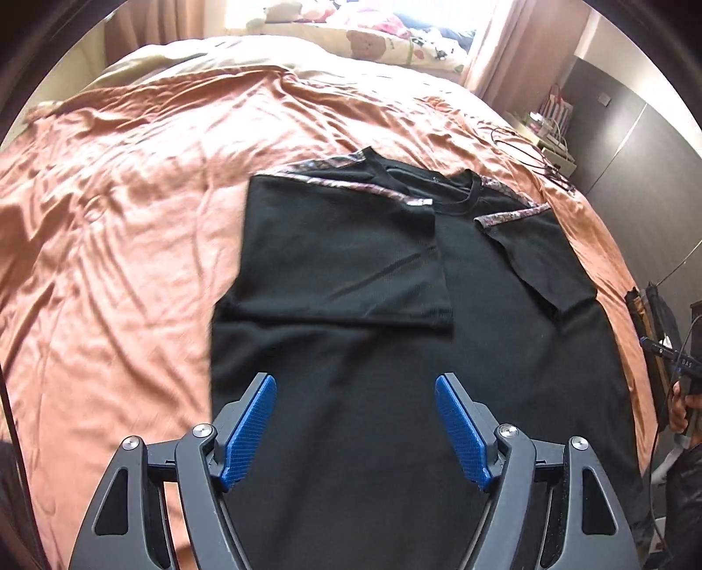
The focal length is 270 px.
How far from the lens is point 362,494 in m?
0.170

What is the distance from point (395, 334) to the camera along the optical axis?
25.1 centimetres

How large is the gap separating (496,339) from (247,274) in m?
0.274

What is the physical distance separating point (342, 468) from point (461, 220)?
361 millimetres

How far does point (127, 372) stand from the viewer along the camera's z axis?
7.26 inches

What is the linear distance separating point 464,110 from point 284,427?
1.026 metres

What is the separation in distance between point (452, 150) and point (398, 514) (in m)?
0.580

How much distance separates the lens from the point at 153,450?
0.062 m

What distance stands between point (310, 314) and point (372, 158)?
27.3 cm

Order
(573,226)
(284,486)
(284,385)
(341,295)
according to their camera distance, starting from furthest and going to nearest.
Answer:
(573,226) > (341,295) > (284,385) > (284,486)

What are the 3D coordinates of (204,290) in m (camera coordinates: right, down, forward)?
(-0.152, -0.013, 0.247)

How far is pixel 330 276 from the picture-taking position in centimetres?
26.9

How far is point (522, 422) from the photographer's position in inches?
8.62

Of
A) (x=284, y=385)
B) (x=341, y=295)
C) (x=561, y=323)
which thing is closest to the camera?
(x=284, y=385)

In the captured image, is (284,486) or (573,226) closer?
(284,486)

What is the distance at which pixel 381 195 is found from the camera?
33.7cm

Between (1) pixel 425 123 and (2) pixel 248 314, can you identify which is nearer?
(2) pixel 248 314

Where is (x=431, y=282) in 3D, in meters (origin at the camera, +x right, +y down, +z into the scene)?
(0.089, -0.023, 0.290)

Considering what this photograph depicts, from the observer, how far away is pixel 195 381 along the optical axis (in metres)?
0.199

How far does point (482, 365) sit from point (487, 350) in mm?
20

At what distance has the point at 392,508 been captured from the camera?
16.5 centimetres

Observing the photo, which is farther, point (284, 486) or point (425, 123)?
point (425, 123)

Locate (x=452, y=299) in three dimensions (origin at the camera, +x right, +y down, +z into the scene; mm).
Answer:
(113, -4, 286)
